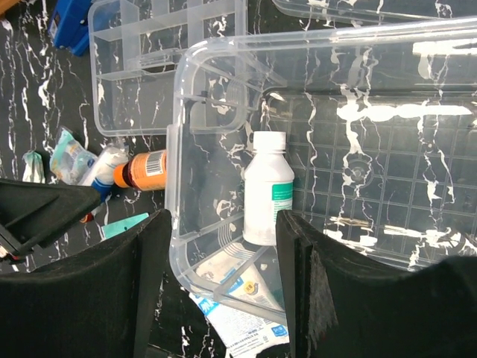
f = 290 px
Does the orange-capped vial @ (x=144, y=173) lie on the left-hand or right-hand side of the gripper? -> left
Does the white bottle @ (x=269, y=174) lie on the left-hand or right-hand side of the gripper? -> right
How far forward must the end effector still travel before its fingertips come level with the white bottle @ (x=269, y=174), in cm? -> 8 centimeters
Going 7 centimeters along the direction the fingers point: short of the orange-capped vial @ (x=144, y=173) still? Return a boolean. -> true
